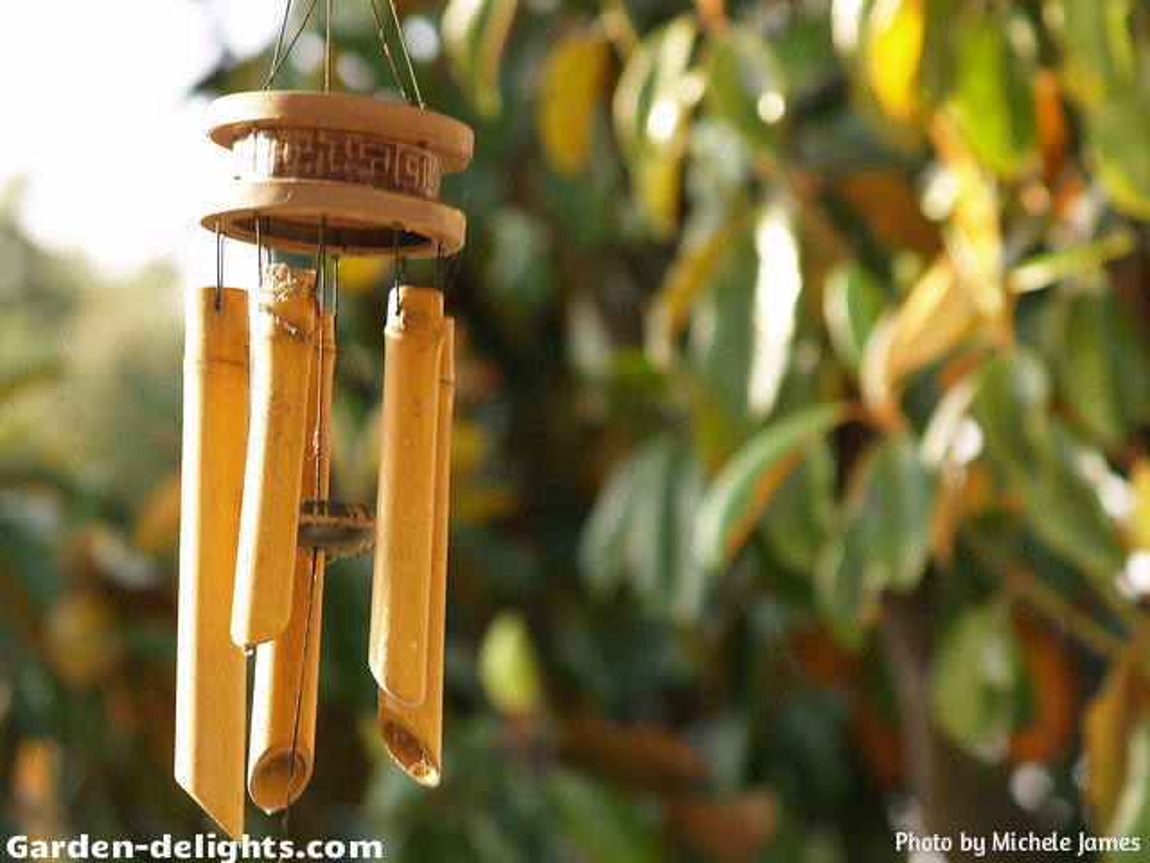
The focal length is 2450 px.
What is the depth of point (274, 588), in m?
0.913
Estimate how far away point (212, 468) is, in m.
0.944
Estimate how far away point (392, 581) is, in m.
0.936
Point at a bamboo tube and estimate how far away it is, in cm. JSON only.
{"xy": [212, 552], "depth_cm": 94.5}
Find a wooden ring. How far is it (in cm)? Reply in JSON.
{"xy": [344, 218], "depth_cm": 98.8}
